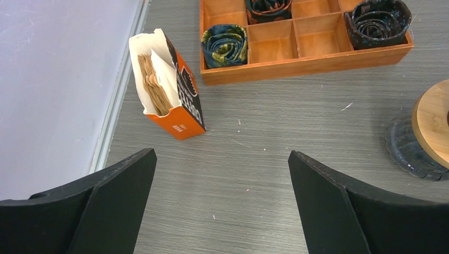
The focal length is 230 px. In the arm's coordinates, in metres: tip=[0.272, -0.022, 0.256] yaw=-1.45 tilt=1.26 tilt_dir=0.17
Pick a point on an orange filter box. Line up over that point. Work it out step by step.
Orange filter box: pixel (182, 123)
Where the gripper would land: (243, 194)
Offset right in the picture ≈ -0.083 m
Offset up in the picture ≈ 0.096 m
Picture right, in the arm's axes = (cos(yaw), sin(yaw)) = (cos(-1.45), sin(-1.45)) = (0.121, -0.993)
Picture up, in the arm's axes = (-sin(yaw), cos(yaw)) = (0.993, 0.121)
Move = offset right × picture right + offset up × picture up = -0.083 × (0.121, -0.993) + 0.096 × (0.993, 0.121) = (0.085, 0.094) m
Target = tip + move = (0.272, -0.022) + (0.085, 0.094) = (0.357, 0.072) m
Distance to move = √(0.085² + 0.094²) = 0.127 m
Lined up already (within 0.02 m)? 0.127 ≥ 0.02, so no
